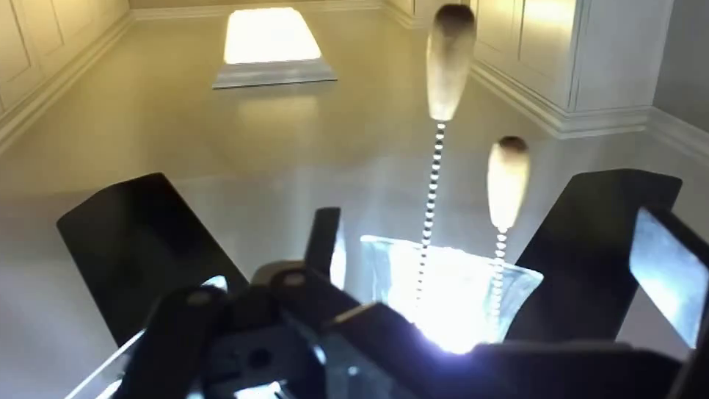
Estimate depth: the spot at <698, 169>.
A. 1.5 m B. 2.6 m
A.
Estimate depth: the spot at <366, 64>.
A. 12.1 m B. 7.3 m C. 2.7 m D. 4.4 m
C.
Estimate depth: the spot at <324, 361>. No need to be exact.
0.1 m.
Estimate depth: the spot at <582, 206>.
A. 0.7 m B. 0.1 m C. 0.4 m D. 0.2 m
A.
